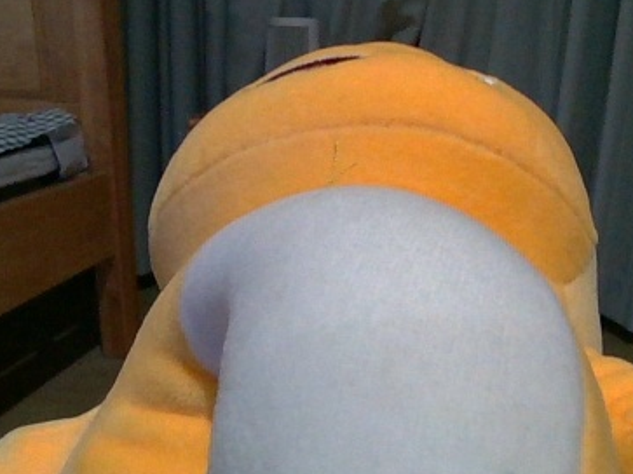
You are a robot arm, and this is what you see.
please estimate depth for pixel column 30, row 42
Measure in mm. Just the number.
1119
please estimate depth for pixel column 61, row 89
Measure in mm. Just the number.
1129
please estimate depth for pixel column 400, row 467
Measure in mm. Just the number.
76
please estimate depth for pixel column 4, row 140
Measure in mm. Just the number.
976
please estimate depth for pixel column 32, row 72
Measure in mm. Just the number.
1134
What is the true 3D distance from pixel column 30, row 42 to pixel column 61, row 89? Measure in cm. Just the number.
8.6
